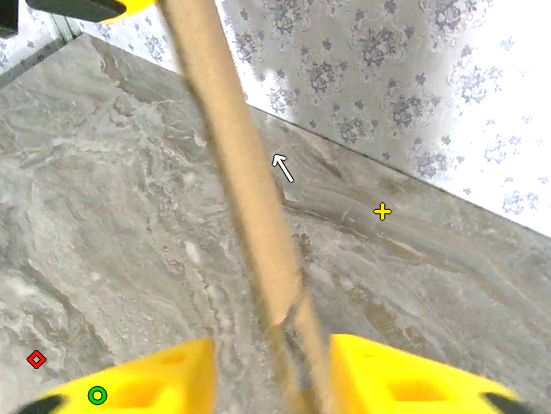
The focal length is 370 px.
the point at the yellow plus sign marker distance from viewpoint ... 19 inches
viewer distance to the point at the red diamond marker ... 15 inches
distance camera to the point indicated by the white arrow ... 21 inches
